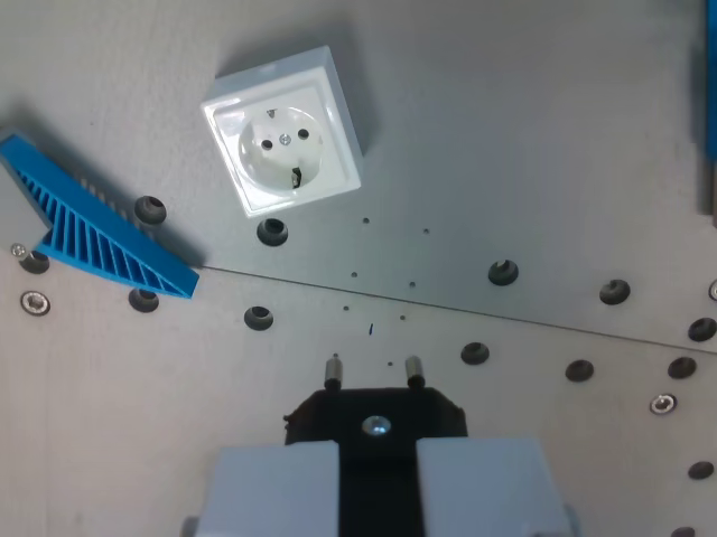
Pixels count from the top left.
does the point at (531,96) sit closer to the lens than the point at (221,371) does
Yes
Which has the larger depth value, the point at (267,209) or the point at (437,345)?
The point at (437,345)
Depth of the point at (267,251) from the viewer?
40.3 cm
